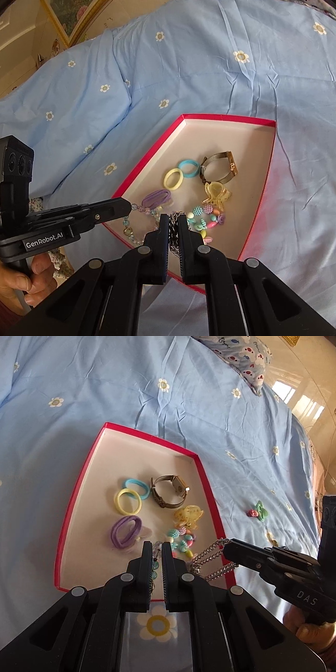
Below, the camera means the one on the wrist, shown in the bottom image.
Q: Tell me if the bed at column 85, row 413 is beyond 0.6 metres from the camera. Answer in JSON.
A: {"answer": false}
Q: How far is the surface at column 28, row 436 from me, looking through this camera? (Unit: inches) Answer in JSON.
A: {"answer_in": 8.5}
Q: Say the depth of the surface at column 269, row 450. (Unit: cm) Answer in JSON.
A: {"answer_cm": 61.2}
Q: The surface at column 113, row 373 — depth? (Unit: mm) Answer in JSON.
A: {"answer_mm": 336}
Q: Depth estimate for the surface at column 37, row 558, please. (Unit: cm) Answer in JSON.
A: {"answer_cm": 12.9}
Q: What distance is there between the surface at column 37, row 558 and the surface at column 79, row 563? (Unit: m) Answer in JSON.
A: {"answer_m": 0.056}
